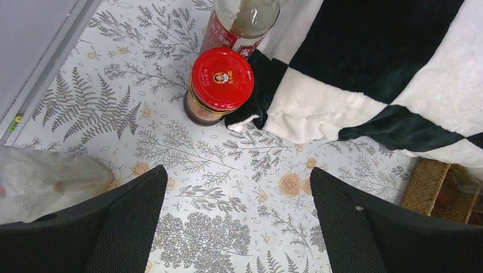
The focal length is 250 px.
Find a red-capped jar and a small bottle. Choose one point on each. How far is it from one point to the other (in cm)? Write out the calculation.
Red-capped jar: at (222, 82), depth ~ 24.9 cm
Small bottle: at (244, 18), depth ~ 22.8 cm
Difference across the image ~ 5.9 cm
Depth difference = 24.9 - 22.8 = 2.1 cm
Total distance = sqrt(difference across the image**2 + depth difference**2) = sqrt(5.9**2 + 2.1**2) = 6.3 cm
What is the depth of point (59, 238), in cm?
6.0
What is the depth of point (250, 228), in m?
0.38
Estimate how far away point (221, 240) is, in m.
0.37
